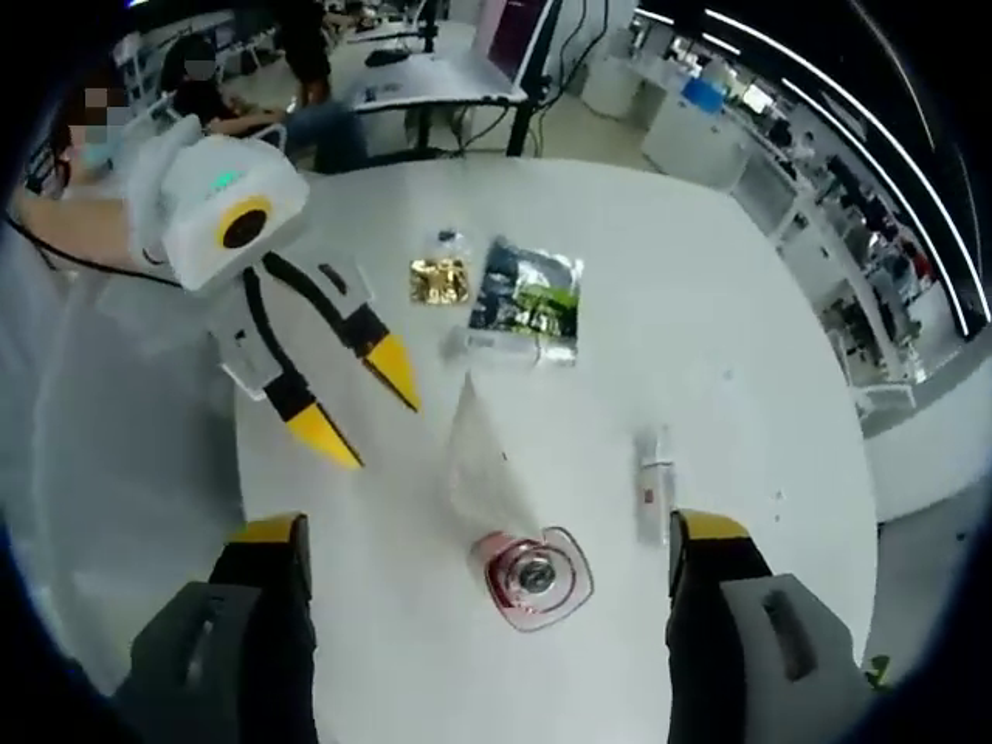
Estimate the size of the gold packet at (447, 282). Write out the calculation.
Actual span ≈ 6.3 cm
Edges: (411, 282), (467, 282)
Apparent span = 467 - 411 = 56 px
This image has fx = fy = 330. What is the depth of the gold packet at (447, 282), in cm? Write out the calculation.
Depth = focal length · actual span / apparent span = 330 · 6.3 / 56 = 37.1 cm
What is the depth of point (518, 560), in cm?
11.0
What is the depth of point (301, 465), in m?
0.25
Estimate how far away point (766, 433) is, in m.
0.35
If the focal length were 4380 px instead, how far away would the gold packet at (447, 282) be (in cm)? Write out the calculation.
Depth = focal length · actual span / apparent span = 4380 · 6.3 / 56 = 492.8 cm
